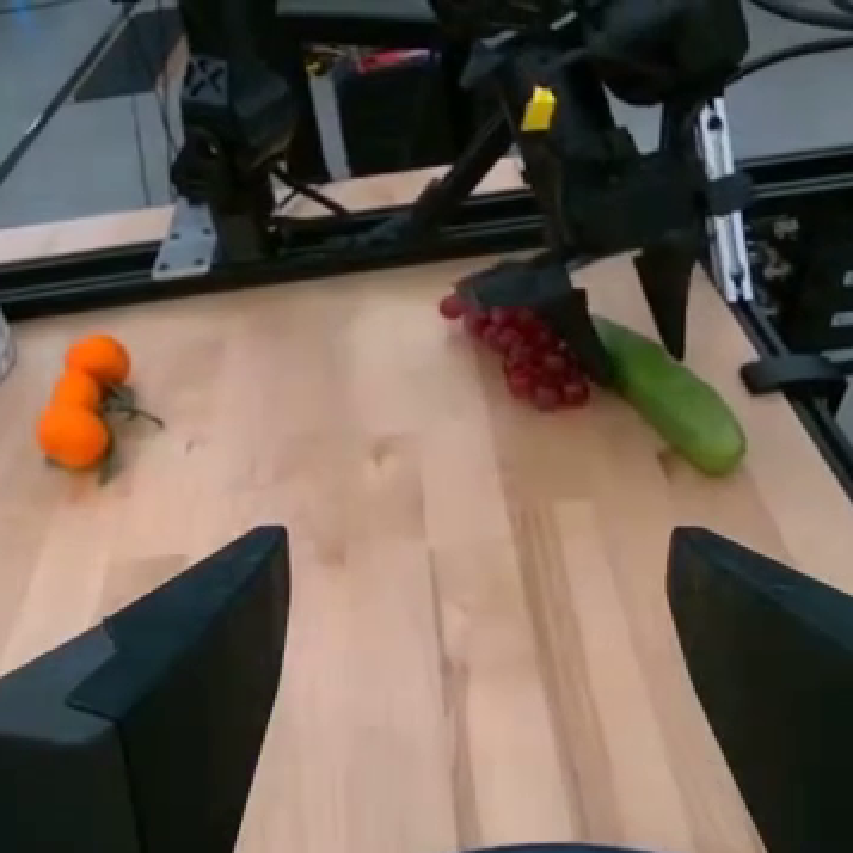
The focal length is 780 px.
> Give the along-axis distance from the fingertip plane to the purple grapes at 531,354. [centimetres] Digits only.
39.5
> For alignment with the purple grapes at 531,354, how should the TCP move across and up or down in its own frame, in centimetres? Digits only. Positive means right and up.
[+7.1, -6.6]
